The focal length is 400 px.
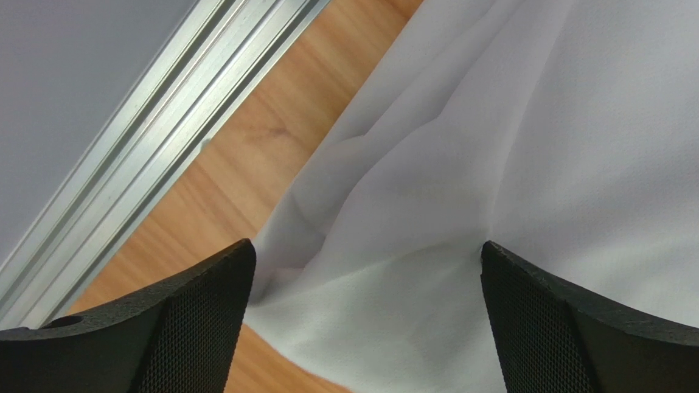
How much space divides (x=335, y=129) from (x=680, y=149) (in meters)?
0.121

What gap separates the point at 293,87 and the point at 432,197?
7.0cm

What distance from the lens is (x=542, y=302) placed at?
0.094 meters

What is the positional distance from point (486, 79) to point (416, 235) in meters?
0.058

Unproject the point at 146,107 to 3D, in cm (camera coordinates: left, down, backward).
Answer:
(8.5, -3.7, -16.9)

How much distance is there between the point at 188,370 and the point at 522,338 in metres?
0.088

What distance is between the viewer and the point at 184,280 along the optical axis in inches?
4.17

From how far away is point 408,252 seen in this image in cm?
13.9

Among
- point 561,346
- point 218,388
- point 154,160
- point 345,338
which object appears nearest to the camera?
point 561,346

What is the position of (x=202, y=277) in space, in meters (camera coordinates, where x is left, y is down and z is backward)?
(0.040, 0.022, -0.108)

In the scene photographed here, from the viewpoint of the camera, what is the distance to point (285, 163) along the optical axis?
0.166 m

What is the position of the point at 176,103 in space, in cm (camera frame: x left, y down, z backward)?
(7.1, -3.8, -16.7)

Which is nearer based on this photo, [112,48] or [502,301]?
[502,301]

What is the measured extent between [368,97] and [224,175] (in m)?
0.072

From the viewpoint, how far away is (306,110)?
0.158 m

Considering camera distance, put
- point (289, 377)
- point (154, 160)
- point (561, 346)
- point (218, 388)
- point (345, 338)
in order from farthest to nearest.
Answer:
point (289, 377)
point (154, 160)
point (345, 338)
point (218, 388)
point (561, 346)

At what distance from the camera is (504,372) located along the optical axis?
0.120 meters

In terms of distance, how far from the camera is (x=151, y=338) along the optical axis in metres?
0.082

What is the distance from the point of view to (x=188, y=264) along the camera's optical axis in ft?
0.617

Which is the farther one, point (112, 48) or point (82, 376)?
point (112, 48)

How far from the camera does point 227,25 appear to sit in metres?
0.156

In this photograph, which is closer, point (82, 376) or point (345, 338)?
point (82, 376)

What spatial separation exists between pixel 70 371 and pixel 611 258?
0.159m
